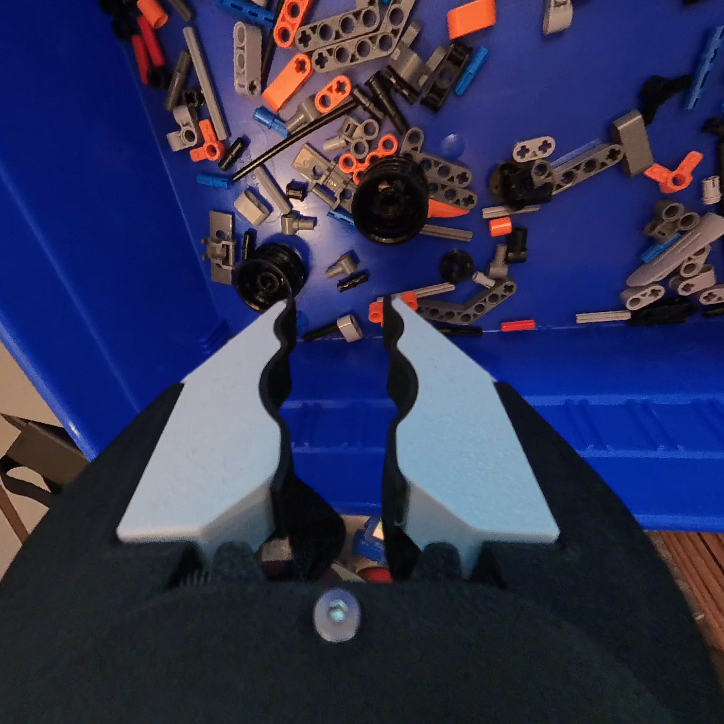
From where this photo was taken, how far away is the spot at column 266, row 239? About 19.2cm
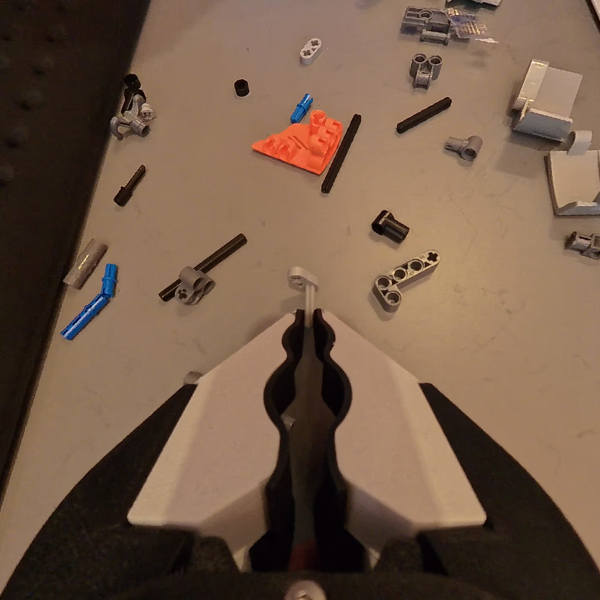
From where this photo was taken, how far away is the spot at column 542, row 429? About 13.5cm
